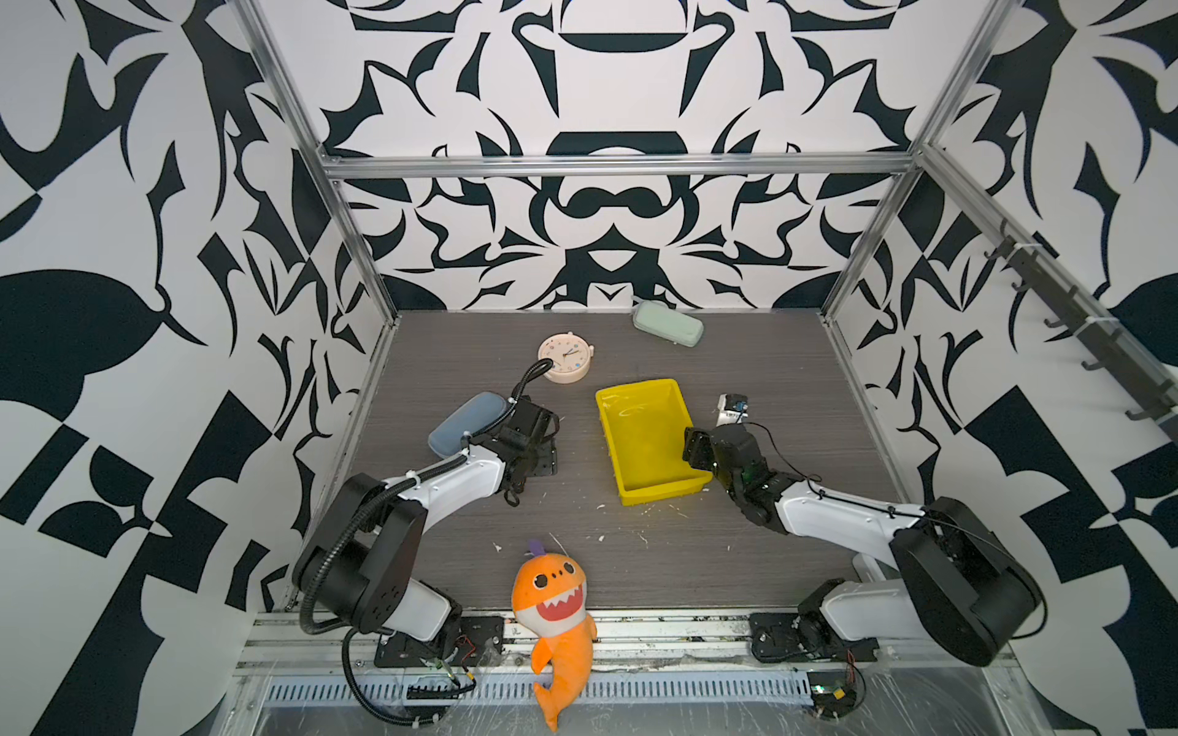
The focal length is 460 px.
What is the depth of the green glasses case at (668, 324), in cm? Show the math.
Actual size ≈ 18.8 cm
Endpoints: (633, 310), (702, 337)
Apparent size = √((702 - 633)² + (337 - 310)²) = 74 px
Distance = focal length × actual size / apparent size = 460 × 18.8 / 74 = 116.9 cm
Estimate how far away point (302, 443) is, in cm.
92.0
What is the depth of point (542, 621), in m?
0.709
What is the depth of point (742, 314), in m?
1.249
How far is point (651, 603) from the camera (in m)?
0.792
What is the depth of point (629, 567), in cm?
83.4
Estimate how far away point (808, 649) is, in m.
0.718
